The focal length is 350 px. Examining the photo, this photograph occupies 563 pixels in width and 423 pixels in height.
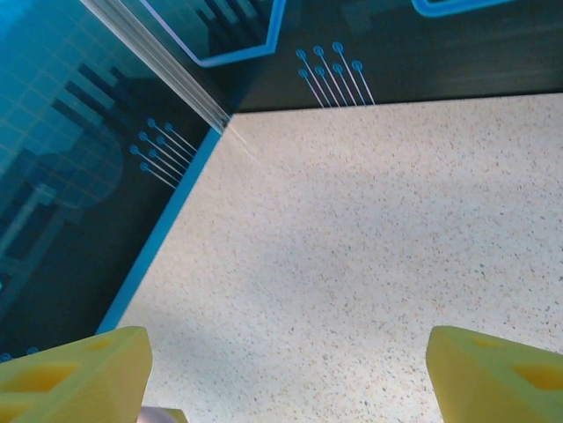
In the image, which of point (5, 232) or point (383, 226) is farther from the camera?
point (5, 232)

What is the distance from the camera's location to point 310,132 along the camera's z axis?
0.666 metres

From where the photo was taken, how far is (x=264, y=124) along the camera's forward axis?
763mm

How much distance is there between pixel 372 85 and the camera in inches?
22.80

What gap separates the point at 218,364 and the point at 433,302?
32.6cm

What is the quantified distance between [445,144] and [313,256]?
0.253 metres

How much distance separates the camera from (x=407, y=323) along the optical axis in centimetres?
40.9

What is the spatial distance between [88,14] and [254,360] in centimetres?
69.5

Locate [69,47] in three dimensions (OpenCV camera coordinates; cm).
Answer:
(-39.7, -31.3, 63.6)

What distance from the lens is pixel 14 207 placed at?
609 mm

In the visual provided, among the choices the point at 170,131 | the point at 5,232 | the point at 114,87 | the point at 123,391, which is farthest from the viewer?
the point at 170,131

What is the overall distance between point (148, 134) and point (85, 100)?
14.0 centimetres

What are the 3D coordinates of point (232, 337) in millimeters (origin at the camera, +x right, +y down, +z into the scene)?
(-78, 190, 535)

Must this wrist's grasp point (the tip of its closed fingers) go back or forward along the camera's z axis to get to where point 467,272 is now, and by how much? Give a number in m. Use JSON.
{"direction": "forward", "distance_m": 0.308}

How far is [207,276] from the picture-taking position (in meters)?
0.631

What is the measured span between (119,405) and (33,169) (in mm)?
698

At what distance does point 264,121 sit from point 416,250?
0.464 m

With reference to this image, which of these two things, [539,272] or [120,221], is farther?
[120,221]

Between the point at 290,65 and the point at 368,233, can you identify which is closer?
the point at 368,233

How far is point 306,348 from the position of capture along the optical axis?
46.2 cm

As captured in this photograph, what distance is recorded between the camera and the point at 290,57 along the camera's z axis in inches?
23.78

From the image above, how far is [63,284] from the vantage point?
2.256 ft

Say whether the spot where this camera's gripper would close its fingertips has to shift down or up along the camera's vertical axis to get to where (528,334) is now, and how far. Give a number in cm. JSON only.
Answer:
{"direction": "down", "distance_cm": 8.6}

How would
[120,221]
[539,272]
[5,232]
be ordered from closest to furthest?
[539,272], [5,232], [120,221]

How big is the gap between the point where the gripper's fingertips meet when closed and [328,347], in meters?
0.383

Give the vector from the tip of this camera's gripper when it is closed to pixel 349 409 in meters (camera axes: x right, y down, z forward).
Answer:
(0.076, 0.191, 0.305)

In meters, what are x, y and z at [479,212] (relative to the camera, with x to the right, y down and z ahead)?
(0.245, -0.003, 0.426)
